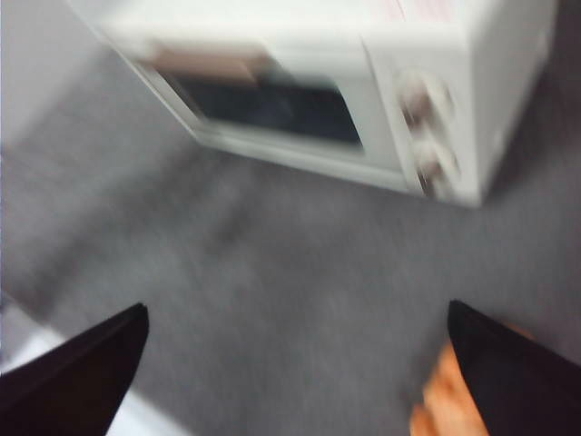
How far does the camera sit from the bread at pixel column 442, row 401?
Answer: About 0.285 meters
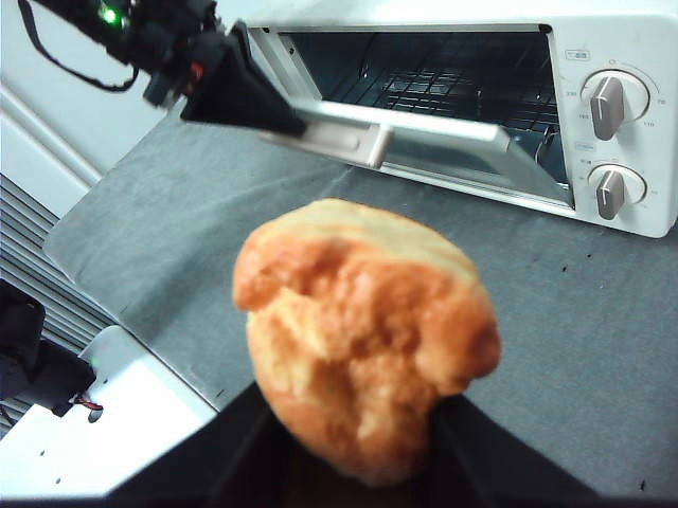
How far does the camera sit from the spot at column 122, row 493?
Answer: About 0.067 meters
